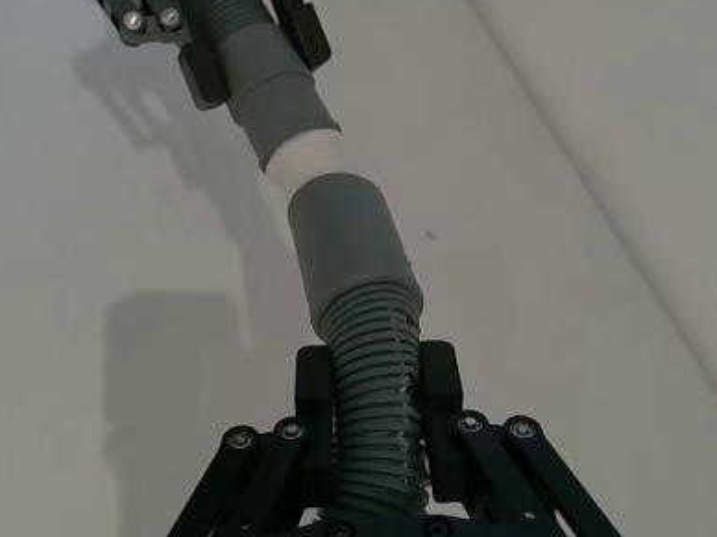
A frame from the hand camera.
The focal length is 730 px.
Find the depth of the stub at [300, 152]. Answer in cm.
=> 18
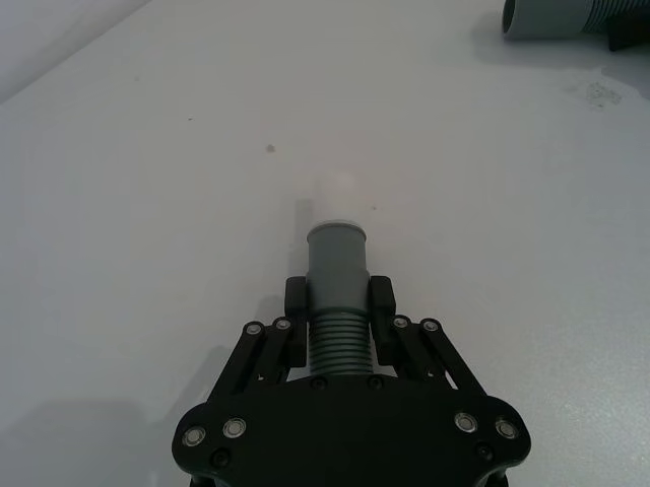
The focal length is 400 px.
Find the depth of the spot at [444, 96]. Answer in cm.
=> 23
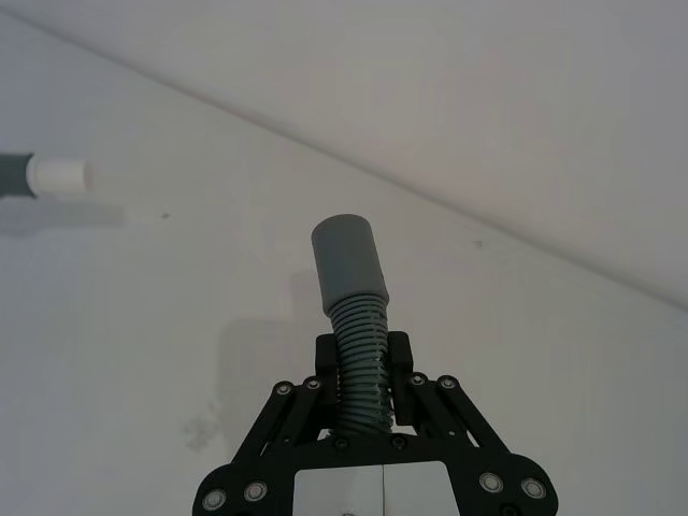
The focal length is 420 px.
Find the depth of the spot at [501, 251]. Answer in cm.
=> 35
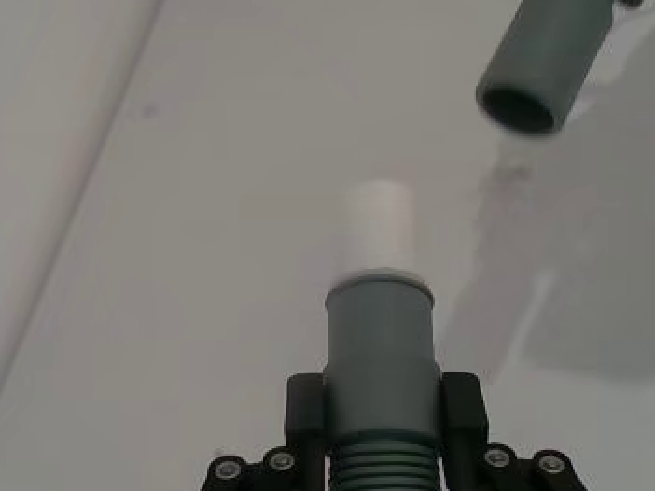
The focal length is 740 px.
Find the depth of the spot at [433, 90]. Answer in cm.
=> 42
